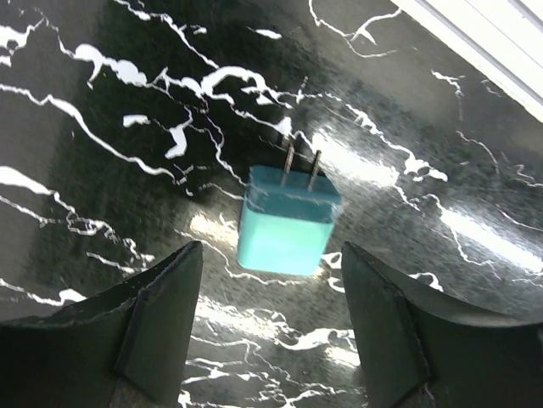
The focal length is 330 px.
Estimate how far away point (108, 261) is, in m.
0.18
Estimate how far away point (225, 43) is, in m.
0.14
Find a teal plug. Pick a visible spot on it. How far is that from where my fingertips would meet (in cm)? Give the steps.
Where the fingertips would meet: at (270, 251), depth ≈ 14.9 cm
Teal plug: at (291, 207), depth ≈ 14.5 cm
Forward = object depth - fingertip depth = 14.5 - 14.9 = -0.4 cm
Right of the fingertips ≈ 0.9 cm
Down from the fingertips ≈ -1.9 cm
Straight-line distance = √(forward² + right² + down²) = √((-0.4)² + 0.9² + (-1.9)²) = 2.1 cm
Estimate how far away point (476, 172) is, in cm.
17.7
